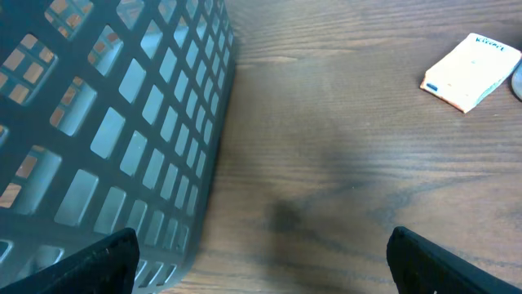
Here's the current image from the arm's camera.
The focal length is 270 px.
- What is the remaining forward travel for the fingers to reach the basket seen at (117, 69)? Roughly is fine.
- 3 in
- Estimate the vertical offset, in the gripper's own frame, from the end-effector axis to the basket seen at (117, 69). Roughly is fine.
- 2 in up
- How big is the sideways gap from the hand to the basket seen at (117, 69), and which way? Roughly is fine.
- 3 in left
